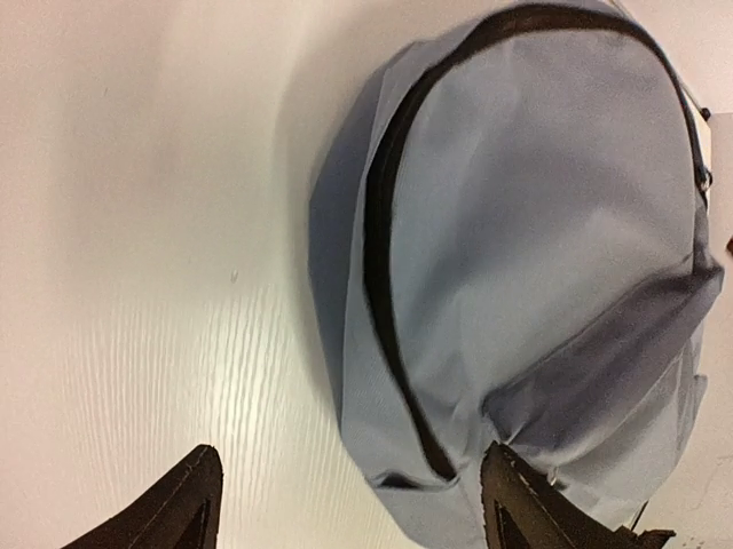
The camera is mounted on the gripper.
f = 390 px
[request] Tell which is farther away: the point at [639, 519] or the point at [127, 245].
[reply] point at [639, 519]
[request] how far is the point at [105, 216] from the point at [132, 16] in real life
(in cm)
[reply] 11.1
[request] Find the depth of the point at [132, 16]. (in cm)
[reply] 15.6
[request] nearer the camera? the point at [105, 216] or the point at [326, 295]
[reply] point at [105, 216]
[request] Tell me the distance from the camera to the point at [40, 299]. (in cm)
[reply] 15.8
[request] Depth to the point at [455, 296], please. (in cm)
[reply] 18.2
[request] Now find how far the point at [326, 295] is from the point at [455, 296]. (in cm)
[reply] 7.8
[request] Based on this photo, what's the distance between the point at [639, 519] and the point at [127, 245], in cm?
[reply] 96.0
